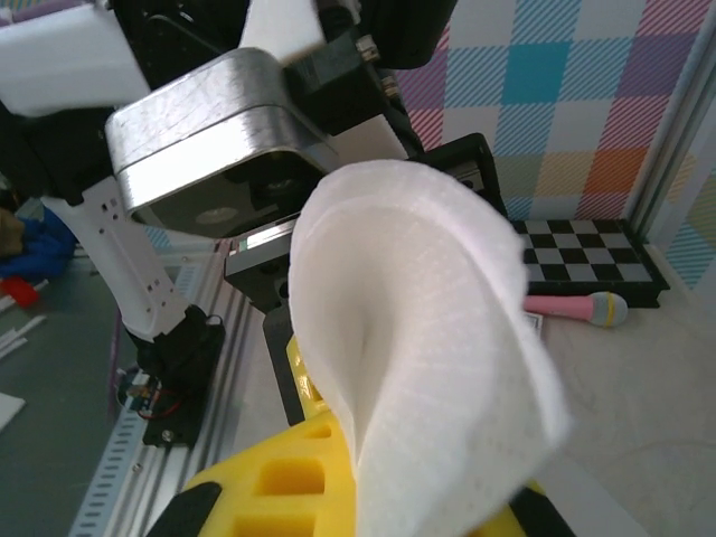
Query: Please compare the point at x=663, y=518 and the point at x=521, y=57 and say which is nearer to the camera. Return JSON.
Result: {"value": "point at x=663, y=518"}
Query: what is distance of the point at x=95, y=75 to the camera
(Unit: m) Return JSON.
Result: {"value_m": 0.264}
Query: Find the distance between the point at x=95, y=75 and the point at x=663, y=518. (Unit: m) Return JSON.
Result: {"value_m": 0.657}
